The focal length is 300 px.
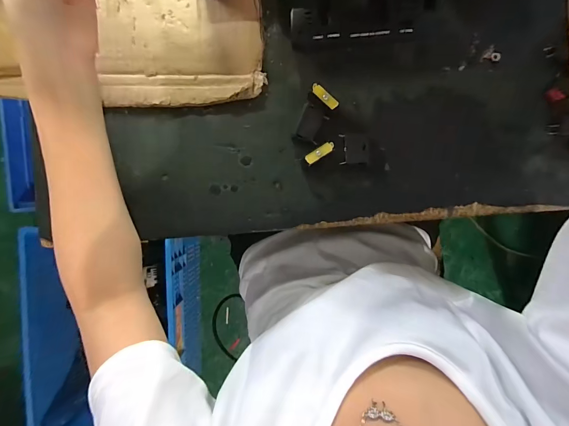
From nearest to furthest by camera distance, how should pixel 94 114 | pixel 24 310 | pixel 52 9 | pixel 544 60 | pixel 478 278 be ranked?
pixel 52 9
pixel 94 114
pixel 544 60
pixel 24 310
pixel 478 278

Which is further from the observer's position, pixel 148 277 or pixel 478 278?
pixel 478 278

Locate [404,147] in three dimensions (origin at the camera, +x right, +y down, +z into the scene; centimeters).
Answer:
(12.4, -6.8, 31.2)

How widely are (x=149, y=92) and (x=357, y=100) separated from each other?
0.704ft

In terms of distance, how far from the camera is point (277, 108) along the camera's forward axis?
1.048 ft

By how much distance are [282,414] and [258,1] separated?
1.219ft

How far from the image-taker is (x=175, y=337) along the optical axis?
0.766 m

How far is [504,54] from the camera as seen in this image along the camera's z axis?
11.99 inches

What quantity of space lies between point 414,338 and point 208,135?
270mm

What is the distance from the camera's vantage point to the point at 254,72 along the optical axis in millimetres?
312

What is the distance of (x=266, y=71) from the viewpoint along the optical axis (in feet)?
1.039

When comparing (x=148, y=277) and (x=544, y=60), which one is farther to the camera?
(x=148, y=277)

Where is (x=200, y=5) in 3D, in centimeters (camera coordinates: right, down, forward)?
(-8.6, -21.3, 31.2)

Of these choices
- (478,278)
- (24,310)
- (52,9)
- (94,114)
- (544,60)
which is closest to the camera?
(52,9)

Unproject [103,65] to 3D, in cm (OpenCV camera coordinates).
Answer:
(-18.7, -15.3, 31.3)

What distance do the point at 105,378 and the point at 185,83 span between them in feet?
0.919

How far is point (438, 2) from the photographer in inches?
11.49

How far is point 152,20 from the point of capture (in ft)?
1.021

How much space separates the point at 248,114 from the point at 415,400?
0.288 metres

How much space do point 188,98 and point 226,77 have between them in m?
0.045

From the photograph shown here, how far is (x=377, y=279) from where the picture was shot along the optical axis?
32.1 cm

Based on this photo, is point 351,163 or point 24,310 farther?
point 24,310

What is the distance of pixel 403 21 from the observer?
0.292m
